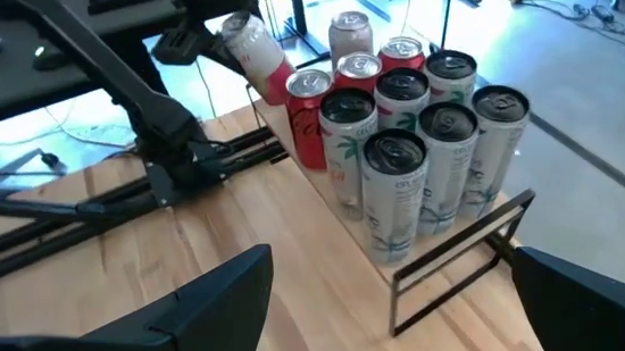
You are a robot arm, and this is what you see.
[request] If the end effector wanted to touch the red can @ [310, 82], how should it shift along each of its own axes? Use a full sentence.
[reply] From the current fingertip position, the red can @ [310, 82] is reached by moving 78 mm left, 30 mm up and 356 mm forward.
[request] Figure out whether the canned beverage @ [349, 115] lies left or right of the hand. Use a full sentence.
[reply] Relative to my fingers, the canned beverage @ [349, 115] is on my left.
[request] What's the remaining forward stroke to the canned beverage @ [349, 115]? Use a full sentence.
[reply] Ignoring sideways offset, the canned beverage @ [349, 115] is ahead of the fingertips along the gripper's pointing direction by 254 mm.
